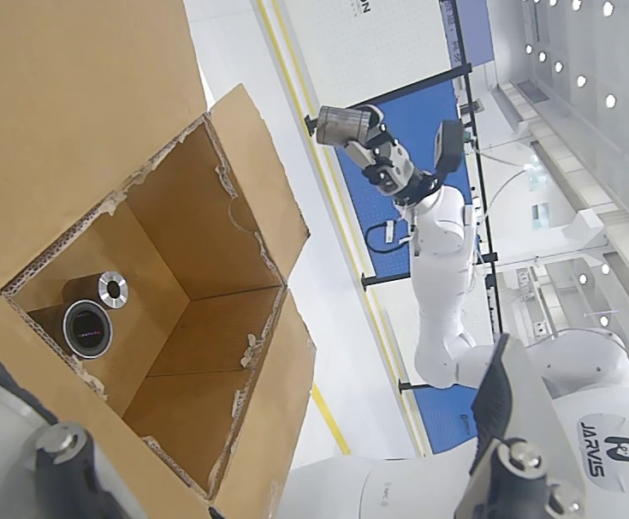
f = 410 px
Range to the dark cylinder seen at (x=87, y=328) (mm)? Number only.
349

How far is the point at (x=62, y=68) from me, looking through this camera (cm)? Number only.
23.7

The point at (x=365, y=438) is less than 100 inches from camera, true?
No.

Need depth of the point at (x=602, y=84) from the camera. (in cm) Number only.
606.9

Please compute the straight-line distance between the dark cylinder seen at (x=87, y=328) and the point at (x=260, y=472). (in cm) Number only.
21.4

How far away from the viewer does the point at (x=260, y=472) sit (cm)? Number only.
38.3

